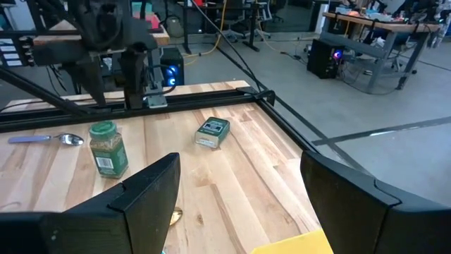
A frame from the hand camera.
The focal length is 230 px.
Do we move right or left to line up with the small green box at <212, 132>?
Left
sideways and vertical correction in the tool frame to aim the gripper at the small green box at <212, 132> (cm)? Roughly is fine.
Left by 4 centimetres; down by 15 centimetres
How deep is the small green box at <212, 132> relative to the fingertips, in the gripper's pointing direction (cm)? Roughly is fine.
40 centimetres
